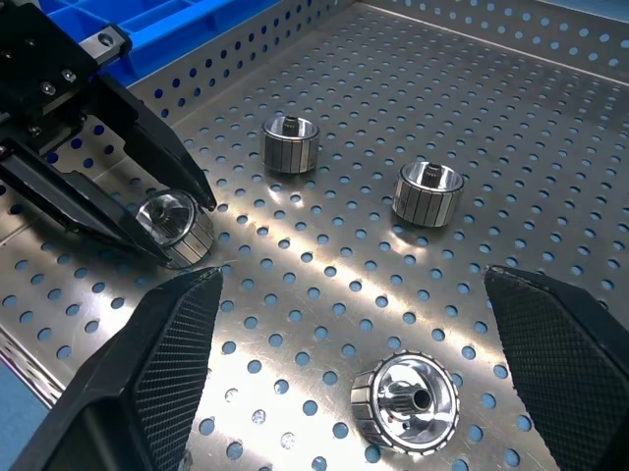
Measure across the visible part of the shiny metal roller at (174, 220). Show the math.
True span ~ 4.5 cm
Opposite edges: (157, 193), (199, 260)
Apparent span = sqrt((199 - 157)**2 + (260 - 193)**2) = 79 px
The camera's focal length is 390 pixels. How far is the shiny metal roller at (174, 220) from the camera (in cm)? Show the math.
Depth = focal length * true span / apparent span = 390 * 4.5 / 79 = 22.2 cm
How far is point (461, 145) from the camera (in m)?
0.291
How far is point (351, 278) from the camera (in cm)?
22.0
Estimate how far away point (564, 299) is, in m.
0.075
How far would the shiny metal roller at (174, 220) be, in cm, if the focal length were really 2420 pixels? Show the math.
Depth = focal length * true span / apparent span = 2420 * 4.5 / 79 = 137.8 cm
